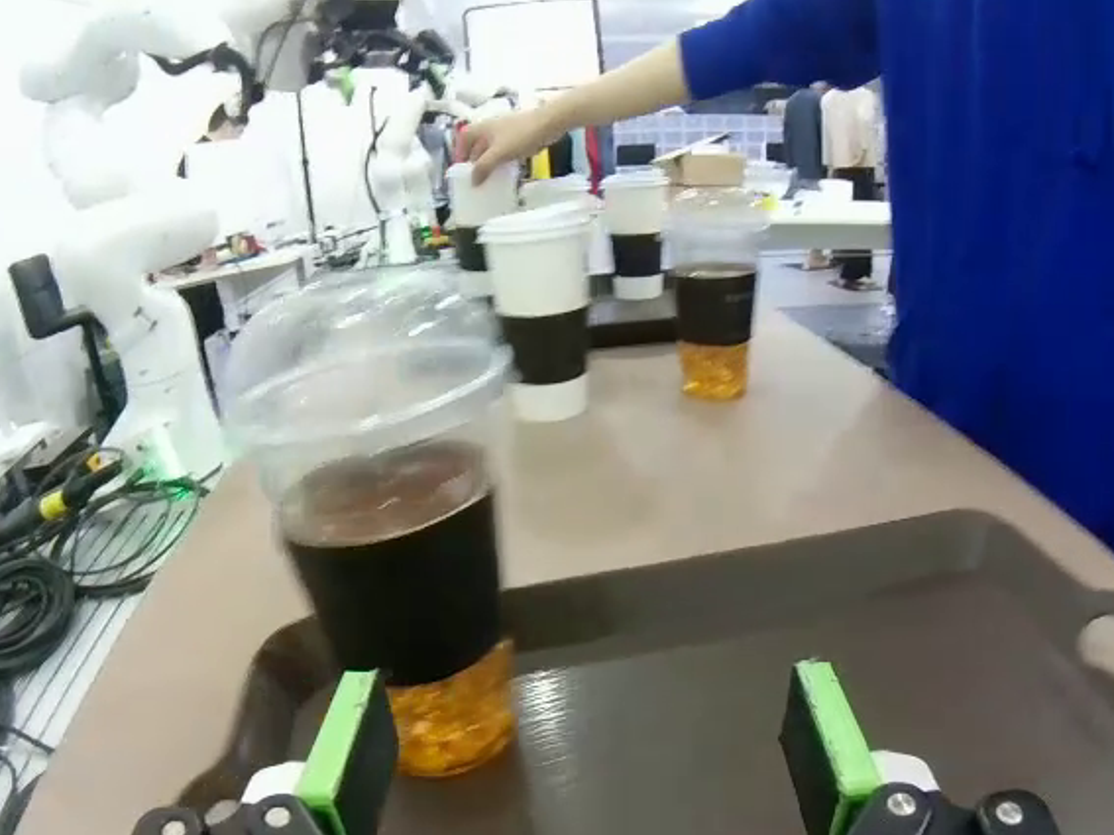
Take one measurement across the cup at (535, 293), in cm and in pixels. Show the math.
Physical size: about 17.2 cm
Edge pixels: (535, 211), (535, 421)
Apparent size = 421 - 211 = 210 px
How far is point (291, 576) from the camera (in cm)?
39.8
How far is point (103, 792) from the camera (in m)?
0.24
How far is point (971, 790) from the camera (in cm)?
22.8
